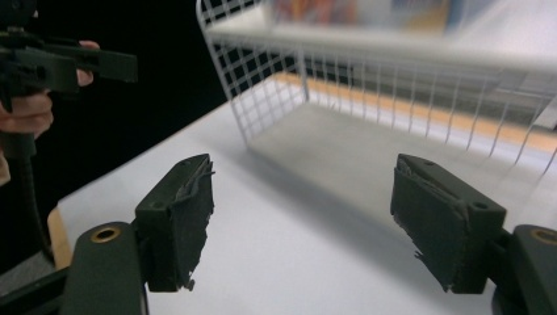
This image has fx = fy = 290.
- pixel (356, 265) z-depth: 28.6 centimetres
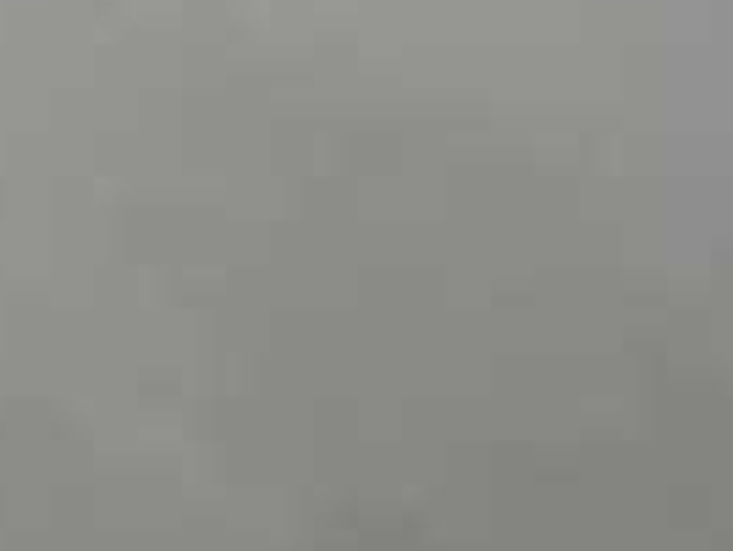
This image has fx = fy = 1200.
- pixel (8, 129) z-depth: 19.2 centimetres
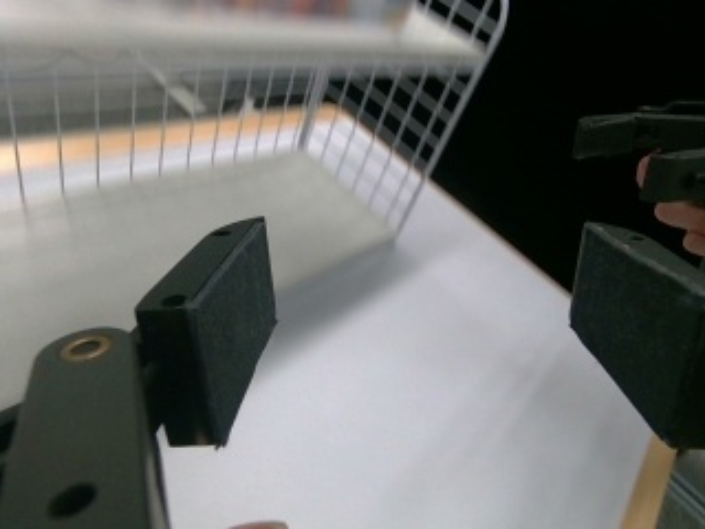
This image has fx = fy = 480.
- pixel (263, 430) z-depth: 30.0 centimetres
